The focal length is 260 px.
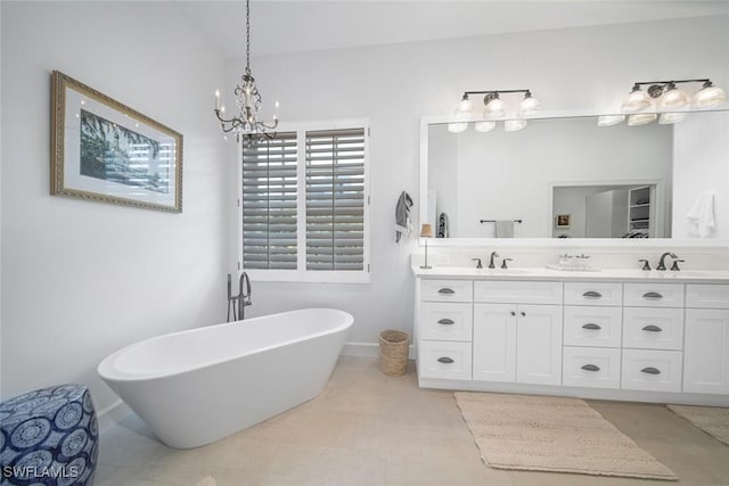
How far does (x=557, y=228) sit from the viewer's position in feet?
7.71

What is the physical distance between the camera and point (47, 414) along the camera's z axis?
1.05 metres

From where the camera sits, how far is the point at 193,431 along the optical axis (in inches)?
56.6

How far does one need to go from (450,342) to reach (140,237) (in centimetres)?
240

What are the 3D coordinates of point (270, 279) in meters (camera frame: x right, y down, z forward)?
(-0.98, 0.38, 2.72)

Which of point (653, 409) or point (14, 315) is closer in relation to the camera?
point (14, 315)

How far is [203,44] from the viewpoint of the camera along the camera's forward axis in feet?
7.94

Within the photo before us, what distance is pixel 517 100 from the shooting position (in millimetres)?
2426

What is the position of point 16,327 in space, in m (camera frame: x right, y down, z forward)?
(-1.67, 0.40, 1.25)

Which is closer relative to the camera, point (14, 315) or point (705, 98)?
point (14, 315)

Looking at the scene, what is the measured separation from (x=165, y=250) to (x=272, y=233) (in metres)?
0.91

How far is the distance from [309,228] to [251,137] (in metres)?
1.08

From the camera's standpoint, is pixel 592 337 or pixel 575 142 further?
pixel 575 142

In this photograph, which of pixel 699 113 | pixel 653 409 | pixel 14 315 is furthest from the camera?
pixel 699 113

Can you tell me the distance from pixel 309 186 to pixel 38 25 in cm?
179

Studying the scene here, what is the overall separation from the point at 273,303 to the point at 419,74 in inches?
107

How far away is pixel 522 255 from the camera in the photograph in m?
2.43

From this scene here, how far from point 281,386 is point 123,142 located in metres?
1.90

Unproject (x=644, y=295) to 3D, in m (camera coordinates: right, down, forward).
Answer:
(1.97, 0.37, 1.83)

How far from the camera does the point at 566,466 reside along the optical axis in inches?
53.9

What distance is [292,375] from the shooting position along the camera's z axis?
5.65 feet

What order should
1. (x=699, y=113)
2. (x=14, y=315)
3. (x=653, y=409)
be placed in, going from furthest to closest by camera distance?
(x=699, y=113)
(x=653, y=409)
(x=14, y=315)

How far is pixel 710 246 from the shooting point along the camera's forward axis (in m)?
2.17
